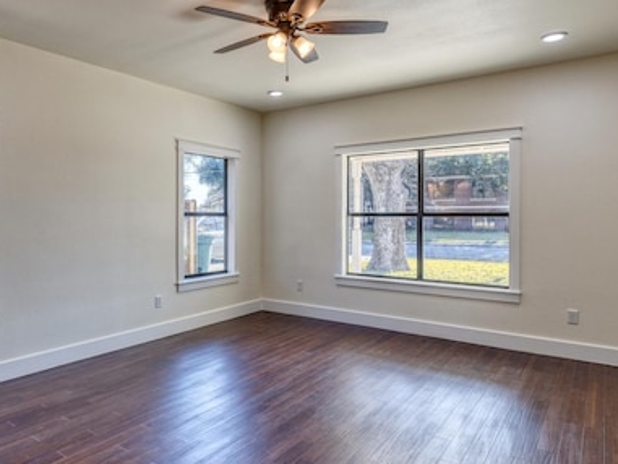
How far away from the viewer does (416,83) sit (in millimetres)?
5261

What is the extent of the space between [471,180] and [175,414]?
3.77m

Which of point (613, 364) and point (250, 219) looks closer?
point (613, 364)

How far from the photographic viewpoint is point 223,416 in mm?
3213

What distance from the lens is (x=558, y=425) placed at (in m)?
3.32

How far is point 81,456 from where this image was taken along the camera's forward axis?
2.60 m

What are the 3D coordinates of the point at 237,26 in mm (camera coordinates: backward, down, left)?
(-3429, -1538, 542)

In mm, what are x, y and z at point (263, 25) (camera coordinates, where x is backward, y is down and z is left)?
(-2952, -1326, 299)

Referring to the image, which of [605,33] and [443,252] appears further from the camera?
[443,252]

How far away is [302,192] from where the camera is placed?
20.5 ft

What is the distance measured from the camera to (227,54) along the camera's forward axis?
3.99 m

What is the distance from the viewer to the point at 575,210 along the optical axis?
4718 millimetres

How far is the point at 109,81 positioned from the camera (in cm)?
438

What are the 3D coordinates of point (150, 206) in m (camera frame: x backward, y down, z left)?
(-4.91, -0.27, 1.71)

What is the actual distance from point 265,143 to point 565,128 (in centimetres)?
351

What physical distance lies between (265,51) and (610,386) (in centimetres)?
381

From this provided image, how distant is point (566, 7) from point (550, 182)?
1.83m

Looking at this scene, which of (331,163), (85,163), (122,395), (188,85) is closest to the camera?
(122,395)

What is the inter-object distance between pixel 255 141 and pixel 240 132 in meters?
0.33

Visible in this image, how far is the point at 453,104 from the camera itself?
5203 millimetres

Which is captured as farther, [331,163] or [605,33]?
[331,163]

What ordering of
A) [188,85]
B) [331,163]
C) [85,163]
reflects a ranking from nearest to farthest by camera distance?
[85,163] → [188,85] → [331,163]

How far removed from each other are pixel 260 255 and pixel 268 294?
0.55 metres
